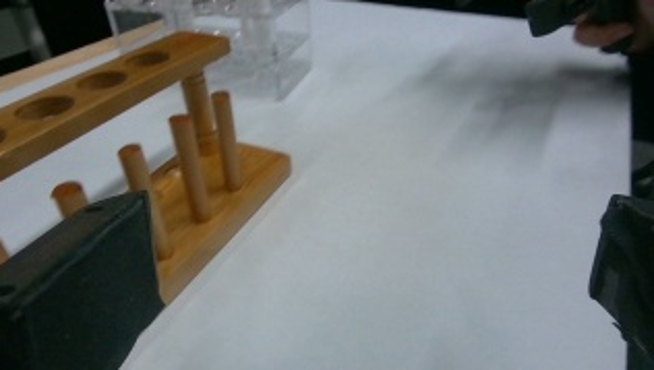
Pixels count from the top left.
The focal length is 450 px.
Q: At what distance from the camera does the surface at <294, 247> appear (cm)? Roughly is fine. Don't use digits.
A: twenty-four centimetres
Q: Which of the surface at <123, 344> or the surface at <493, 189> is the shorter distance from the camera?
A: the surface at <123, 344>
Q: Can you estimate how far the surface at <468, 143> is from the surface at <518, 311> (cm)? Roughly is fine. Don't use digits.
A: fifteen centimetres
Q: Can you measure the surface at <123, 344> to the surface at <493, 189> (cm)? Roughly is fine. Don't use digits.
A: twenty-four centimetres
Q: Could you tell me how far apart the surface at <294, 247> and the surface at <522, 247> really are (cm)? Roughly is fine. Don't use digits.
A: twelve centimetres
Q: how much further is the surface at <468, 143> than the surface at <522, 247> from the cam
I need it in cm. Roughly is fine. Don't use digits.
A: nine centimetres
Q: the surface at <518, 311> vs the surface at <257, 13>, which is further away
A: the surface at <257, 13>
